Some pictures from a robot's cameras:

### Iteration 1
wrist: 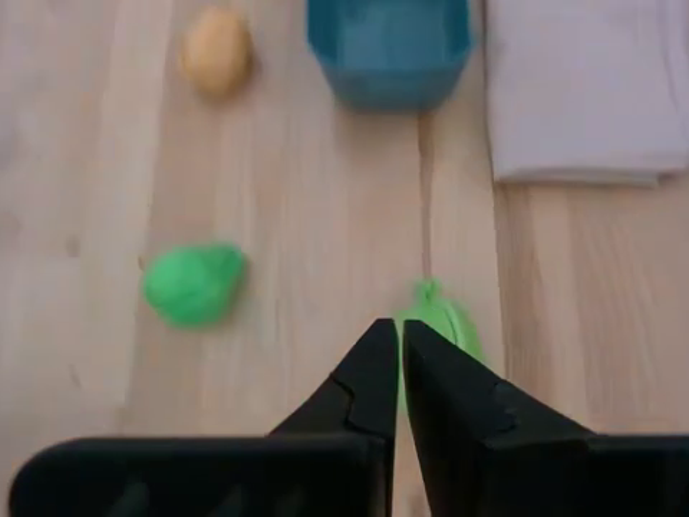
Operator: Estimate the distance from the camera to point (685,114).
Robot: 0.289 metres.
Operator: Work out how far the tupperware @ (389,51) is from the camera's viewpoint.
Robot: 0.324 metres.
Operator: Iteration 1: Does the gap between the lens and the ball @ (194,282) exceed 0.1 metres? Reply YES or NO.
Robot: YES.

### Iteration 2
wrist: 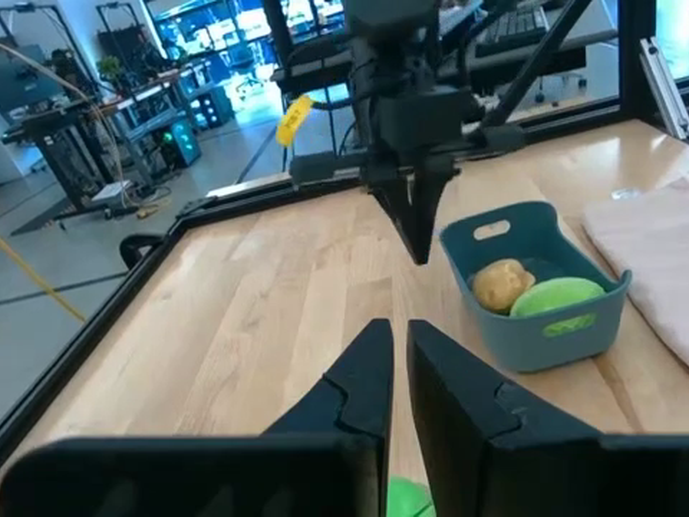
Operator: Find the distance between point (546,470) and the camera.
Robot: 0.044 metres.
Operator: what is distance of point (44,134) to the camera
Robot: 3.598 metres.
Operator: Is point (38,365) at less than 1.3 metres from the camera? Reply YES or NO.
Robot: NO.

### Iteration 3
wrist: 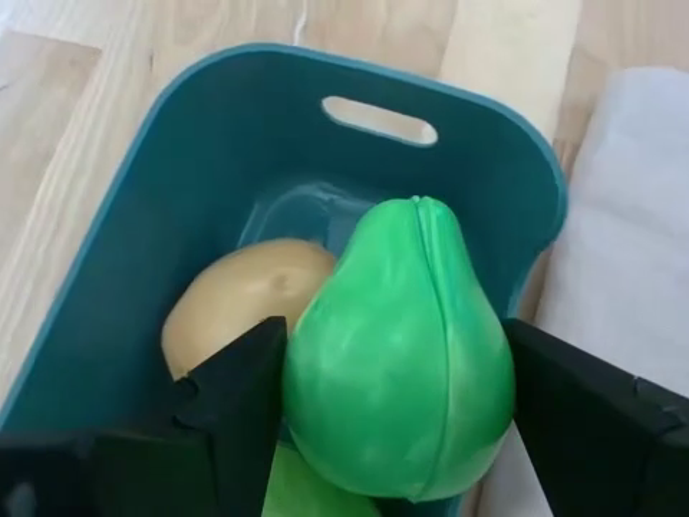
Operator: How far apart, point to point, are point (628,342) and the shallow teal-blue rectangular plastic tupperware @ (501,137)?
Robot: 0.074 metres.
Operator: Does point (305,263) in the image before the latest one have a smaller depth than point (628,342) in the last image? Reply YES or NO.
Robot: NO.
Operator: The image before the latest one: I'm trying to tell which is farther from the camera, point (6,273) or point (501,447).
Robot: Point (6,273).
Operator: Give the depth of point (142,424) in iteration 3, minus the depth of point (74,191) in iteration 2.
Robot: -3.786 metres.
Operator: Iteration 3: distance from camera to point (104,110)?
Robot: 0.189 metres.
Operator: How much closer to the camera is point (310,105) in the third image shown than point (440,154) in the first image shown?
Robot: 0.176 metres.
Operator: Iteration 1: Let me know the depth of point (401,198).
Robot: 0.306 metres.
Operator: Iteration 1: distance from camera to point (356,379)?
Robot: 0.074 metres.
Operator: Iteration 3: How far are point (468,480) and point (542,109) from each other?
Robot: 0.138 metres.
